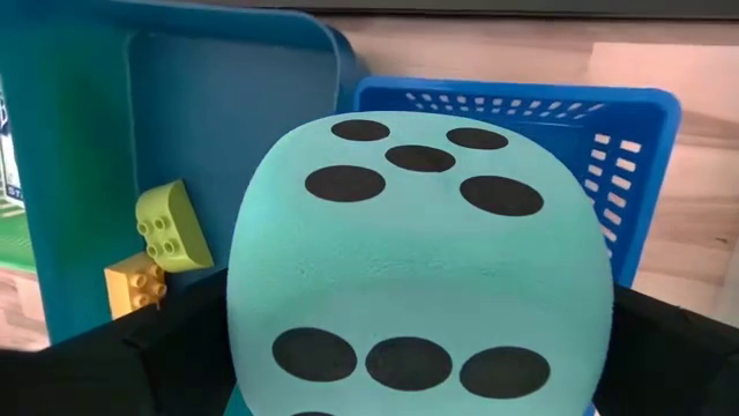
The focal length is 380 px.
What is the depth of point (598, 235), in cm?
7.6
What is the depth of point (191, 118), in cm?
24.1
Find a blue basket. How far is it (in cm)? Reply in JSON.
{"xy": [606, 127], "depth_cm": 15.5}
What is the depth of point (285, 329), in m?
0.07
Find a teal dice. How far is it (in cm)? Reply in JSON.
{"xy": [422, 289], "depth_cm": 7.0}
